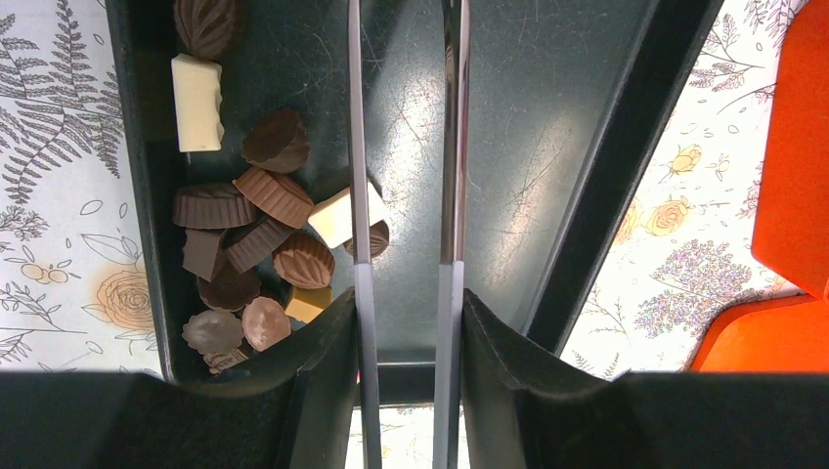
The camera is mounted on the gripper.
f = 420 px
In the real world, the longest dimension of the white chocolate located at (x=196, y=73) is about 36 mm.
